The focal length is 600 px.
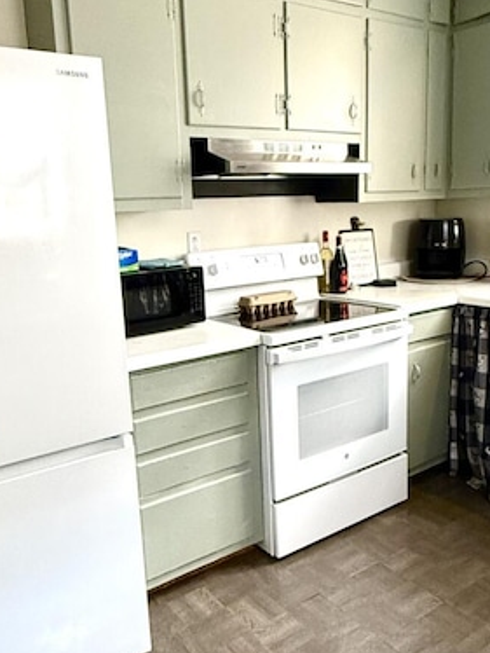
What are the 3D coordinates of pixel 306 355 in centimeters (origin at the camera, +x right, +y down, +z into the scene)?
(22, 10, 215)

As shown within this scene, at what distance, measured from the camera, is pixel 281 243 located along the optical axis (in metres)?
2.94

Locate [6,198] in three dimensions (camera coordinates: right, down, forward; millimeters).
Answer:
(-567, -306, 1424)

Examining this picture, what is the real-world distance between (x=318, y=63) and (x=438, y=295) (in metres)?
1.17

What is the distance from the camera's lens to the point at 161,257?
8.52 feet

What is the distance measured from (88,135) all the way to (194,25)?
1.04 meters

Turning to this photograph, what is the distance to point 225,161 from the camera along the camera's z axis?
7.43ft

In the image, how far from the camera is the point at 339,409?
7.70 feet

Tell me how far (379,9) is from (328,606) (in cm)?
260

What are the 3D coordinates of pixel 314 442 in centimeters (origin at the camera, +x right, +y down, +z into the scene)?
(27, 45, 230)

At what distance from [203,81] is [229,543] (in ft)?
5.84

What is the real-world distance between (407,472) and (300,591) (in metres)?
0.82

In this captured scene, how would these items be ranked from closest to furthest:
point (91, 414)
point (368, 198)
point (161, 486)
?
point (91, 414)
point (161, 486)
point (368, 198)

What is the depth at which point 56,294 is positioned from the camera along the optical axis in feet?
5.01

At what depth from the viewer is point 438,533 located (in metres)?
2.42

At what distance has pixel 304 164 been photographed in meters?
2.45

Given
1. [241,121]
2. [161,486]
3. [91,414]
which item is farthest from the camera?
[241,121]

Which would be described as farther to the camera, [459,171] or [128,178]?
[459,171]

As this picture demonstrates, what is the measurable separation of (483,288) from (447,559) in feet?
4.18

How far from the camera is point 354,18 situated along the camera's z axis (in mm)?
2731

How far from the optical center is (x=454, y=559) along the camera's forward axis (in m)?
2.24

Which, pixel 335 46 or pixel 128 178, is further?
pixel 335 46
